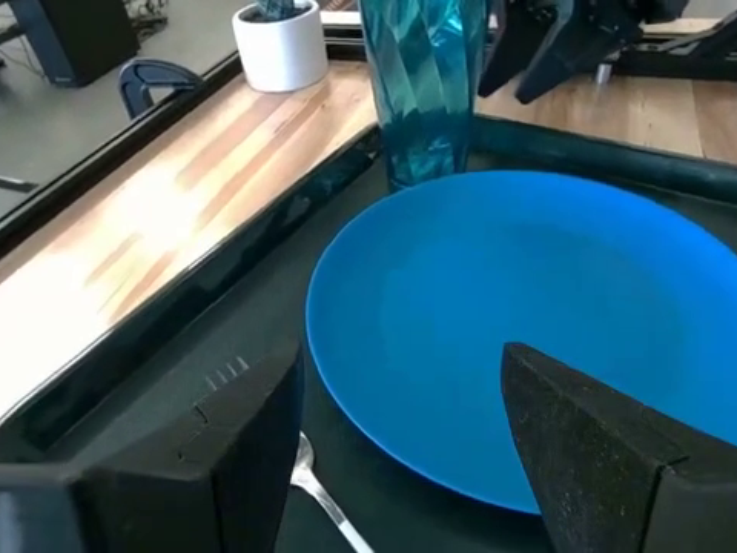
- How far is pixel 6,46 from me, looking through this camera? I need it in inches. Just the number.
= 134.4
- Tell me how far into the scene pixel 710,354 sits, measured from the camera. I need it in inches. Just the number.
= 9.8
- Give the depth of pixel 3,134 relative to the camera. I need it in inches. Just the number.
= 105.8
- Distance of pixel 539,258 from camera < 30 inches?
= Yes.
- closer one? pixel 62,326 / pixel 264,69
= pixel 62,326
